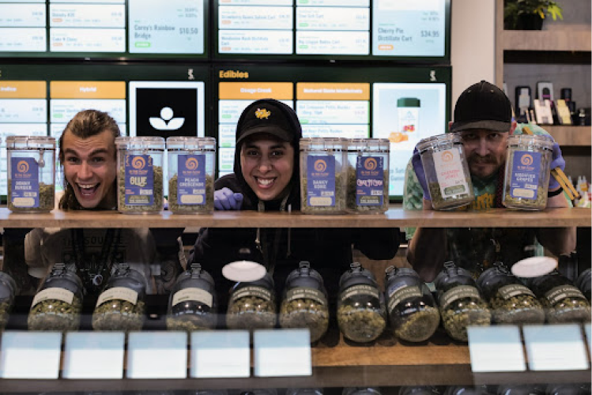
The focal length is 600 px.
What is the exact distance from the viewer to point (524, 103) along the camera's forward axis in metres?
3.57

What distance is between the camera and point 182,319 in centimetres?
120

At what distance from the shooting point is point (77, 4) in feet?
9.76

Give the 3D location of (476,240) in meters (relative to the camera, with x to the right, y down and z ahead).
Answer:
(0.41, 0.10, 1.35)

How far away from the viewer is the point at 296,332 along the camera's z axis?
4.00ft

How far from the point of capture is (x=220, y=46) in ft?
9.92

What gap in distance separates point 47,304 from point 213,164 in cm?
46

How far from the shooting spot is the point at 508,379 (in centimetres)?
119

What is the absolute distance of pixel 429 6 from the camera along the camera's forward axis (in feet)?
10.1

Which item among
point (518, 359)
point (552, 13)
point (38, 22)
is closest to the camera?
point (518, 359)

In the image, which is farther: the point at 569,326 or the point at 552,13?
the point at 552,13

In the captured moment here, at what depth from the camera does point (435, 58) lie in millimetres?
3088

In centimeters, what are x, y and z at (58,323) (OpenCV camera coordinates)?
(-48, 25, 120)

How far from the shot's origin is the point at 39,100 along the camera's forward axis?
118 inches

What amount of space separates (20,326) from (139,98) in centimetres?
198

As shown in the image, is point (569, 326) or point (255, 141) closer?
point (569, 326)

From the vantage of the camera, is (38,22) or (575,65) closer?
(38,22)

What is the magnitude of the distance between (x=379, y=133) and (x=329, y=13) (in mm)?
663

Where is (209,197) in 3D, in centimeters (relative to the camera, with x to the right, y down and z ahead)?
(-19, 0, 134)

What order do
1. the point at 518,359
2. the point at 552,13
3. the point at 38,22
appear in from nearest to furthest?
the point at 518,359 → the point at 38,22 → the point at 552,13

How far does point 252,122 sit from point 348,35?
65.1 inches

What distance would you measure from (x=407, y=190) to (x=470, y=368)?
94cm

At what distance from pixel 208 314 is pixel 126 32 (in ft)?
7.15
